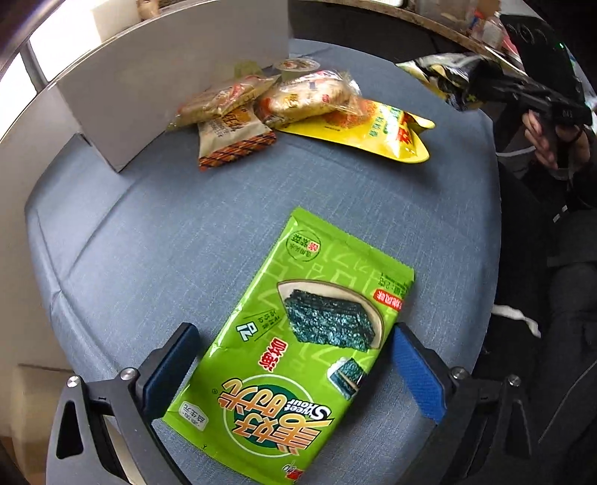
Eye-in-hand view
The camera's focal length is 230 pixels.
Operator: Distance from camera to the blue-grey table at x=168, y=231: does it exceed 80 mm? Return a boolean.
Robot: true
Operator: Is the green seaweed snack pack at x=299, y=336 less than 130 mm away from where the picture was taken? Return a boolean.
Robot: true
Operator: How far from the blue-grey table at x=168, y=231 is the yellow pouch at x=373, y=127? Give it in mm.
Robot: 170 mm
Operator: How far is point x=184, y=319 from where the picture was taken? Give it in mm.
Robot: 118 mm
